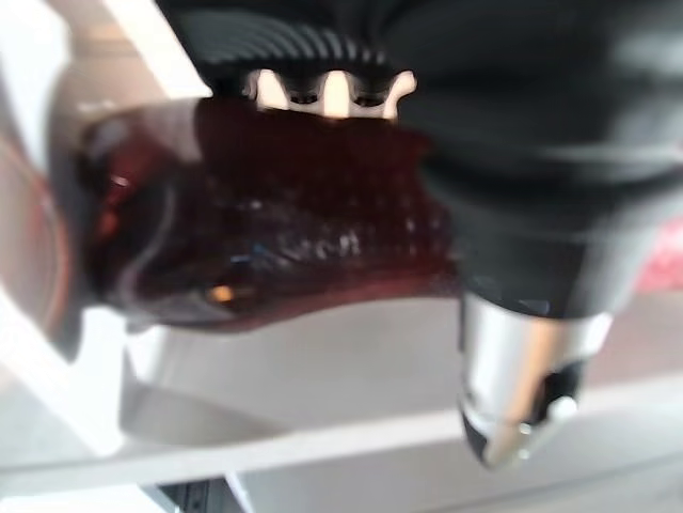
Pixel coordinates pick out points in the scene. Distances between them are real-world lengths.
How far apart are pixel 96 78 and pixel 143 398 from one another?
0.388 feet

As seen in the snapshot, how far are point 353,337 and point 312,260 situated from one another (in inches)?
2.37

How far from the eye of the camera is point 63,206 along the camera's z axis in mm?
95

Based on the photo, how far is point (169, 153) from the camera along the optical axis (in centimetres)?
9.2

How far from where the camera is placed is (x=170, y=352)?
0.458ft

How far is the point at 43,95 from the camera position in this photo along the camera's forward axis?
0.098 meters

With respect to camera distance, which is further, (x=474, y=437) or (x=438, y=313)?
(x=438, y=313)

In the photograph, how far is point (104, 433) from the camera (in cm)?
11.4

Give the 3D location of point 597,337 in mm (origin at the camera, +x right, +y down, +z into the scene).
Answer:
(53, 13, 72)

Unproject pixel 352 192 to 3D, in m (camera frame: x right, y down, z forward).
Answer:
(0.001, -0.023, 0.093)

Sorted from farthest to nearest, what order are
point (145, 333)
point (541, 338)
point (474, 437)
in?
point (145, 333) → point (474, 437) → point (541, 338)

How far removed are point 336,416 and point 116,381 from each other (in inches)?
3.14

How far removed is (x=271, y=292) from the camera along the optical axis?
0.093 metres

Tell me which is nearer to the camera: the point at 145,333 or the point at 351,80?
the point at 351,80

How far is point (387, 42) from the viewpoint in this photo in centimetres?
5.6

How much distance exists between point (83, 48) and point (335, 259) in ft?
0.393

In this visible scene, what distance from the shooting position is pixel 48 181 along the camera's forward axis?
93mm
